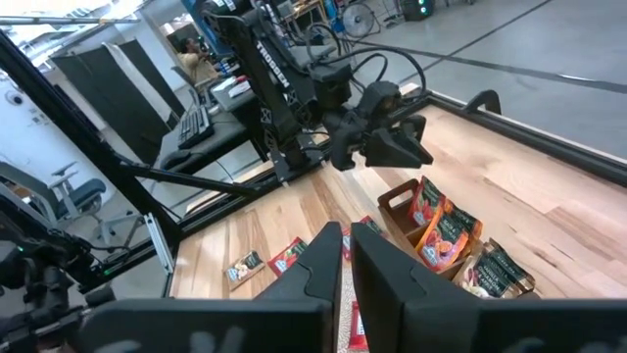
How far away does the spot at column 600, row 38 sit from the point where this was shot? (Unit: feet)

roughly 7.6 feet

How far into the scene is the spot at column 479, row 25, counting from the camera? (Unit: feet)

roughly 11.5 feet

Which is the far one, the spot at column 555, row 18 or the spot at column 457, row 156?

the spot at column 555, row 18

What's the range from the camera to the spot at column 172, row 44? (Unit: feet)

roughly 14.1 feet

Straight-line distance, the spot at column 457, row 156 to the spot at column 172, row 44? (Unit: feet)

roughly 15.3 feet

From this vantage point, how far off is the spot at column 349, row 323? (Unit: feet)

roughly 1.4 feet

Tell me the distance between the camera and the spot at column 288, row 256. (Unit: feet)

roughly 1.9 feet

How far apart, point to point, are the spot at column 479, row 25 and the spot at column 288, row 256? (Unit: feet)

roughly 12.9 feet

